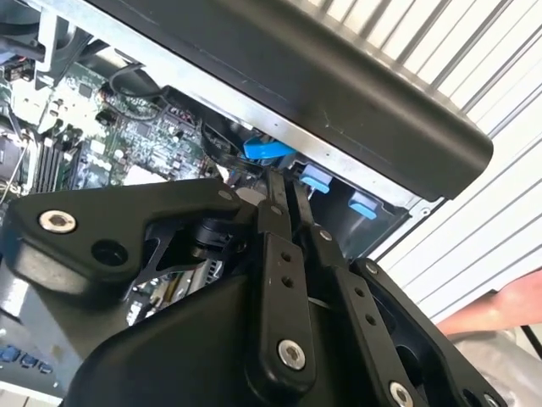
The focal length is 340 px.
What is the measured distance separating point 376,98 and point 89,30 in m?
0.12

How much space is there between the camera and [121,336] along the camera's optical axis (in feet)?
0.20

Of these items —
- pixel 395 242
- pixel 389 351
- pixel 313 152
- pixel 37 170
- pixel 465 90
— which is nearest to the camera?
pixel 389 351

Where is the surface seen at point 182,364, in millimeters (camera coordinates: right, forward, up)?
(-16, 61, -30)

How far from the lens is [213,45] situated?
0.14m

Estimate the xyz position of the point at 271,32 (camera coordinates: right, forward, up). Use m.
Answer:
(0.001, 0.131, 0.066)

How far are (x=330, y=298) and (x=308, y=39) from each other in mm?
100

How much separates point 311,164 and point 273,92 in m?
0.05

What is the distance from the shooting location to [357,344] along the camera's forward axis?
76 mm

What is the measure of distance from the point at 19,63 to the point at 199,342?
35.5 centimetres

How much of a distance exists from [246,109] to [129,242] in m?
0.09

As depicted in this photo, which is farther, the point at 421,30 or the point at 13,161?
the point at 13,161

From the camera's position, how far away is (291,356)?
0.07 m

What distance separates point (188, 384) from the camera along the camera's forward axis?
0.06m

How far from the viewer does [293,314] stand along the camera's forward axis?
0.08 m

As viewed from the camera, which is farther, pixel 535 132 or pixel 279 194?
pixel 535 132

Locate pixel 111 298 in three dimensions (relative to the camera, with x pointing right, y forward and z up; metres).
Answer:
(-0.033, 0.070, -0.020)

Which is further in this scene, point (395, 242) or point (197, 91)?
point (395, 242)

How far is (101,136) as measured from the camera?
0.34m

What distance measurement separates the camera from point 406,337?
10.0 cm

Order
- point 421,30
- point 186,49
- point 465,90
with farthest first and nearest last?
1. point 465,90
2. point 421,30
3. point 186,49

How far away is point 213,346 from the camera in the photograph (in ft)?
0.22

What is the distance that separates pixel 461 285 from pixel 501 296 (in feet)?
0.61
